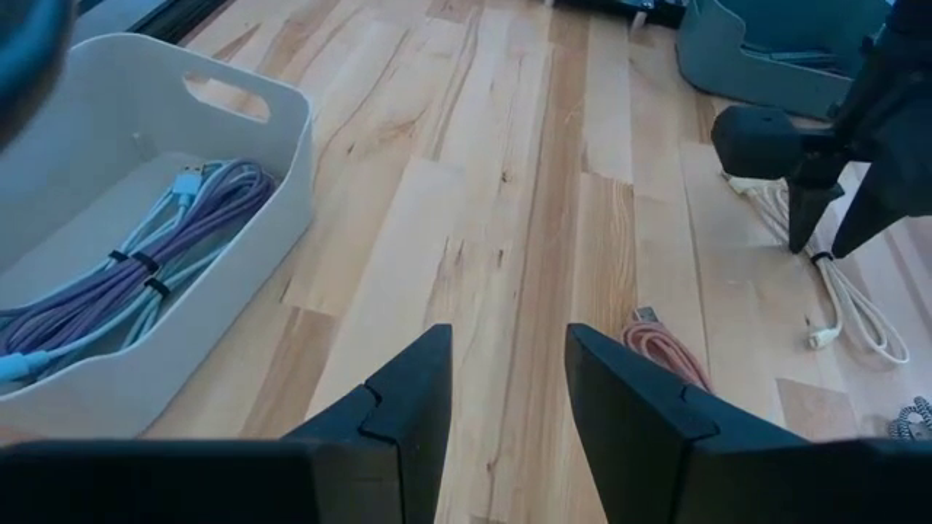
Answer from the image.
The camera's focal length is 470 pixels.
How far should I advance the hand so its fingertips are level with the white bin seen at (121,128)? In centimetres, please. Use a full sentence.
The along-axis distance from the fingertips to the white bin seen at (121,128) works out to 21.0cm.
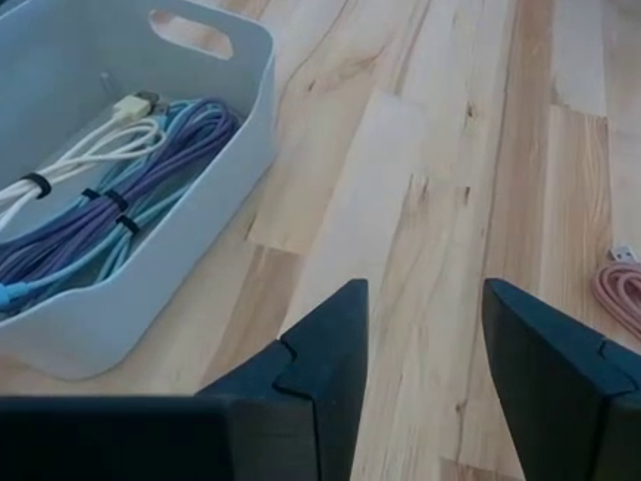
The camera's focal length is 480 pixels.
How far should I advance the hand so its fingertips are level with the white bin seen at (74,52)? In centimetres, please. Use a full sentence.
The along-axis distance from the fingertips to the white bin seen at (74,52) works out to 20.9cm.
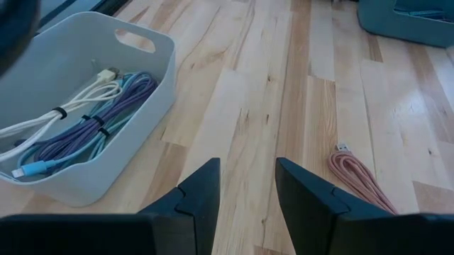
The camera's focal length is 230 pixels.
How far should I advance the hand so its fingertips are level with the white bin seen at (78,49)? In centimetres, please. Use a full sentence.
The along-axis distance from the fingertips to the white bin seen at (78,49) works out to 20.9cm.
